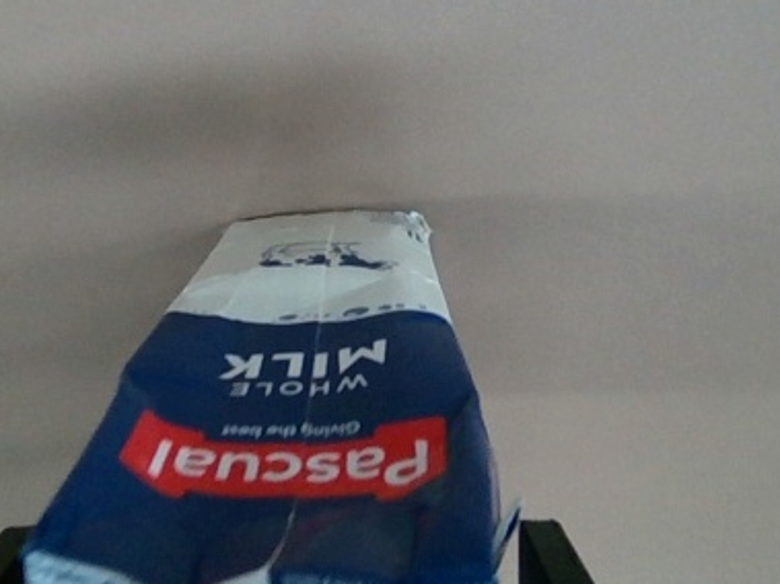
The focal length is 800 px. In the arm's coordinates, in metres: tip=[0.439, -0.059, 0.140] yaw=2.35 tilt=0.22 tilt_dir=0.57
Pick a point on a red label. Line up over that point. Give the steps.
Red label: at (387, 463)
Spot straight below the gripper: (321, 279)
Offset right in the image ≈ 0.020 m
Offset up in the image ≈ 0.033 m (measured in the arm's xy plane; from this camera angle, the point appears below the landing spot)
Image right, in the arm's axes = (cos(yaw), sin(yaw)) = (cos(2.35), sin(2.35)) = (-0.703, 0.711)
Image up, in the arm's axes = (-sin(yaw), cos(yaw)) = (-0.711, -0.703)
Move = offset right × image right + offset up × image up = 0.020 × (-0.703, 0.711) + 0.033 × (-0.711, -0.703) = (-0.038, -0.009) m
New position = tip + move = (0.439, -0.059) + (-0.038, -0.009) = (0.401, -0.068) m
Distance to move = √((-0.038)² + (-0.009)²) = 0.039 m
Lined up before moving (within 0.02 m)? 0.039 ≥ 0.02, so no
